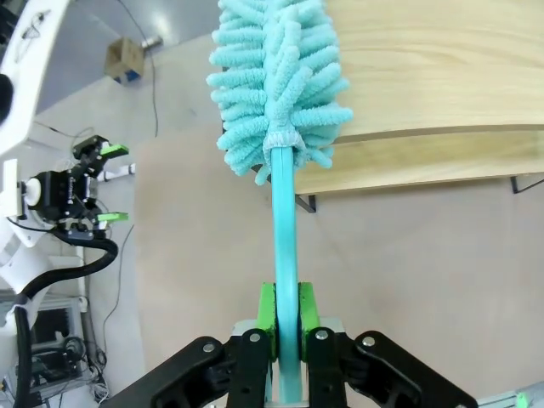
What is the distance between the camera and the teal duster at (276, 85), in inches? 4.9 in from the camera.
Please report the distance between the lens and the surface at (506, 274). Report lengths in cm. I'd say 43.2 cm.
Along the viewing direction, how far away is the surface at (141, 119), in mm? That's 1796 mm.
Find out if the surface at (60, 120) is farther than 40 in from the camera yes
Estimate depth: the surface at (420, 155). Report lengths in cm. It's roughly 35.3 cm from the lens.
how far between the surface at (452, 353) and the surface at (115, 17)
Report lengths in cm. About 304.9 cm apart.
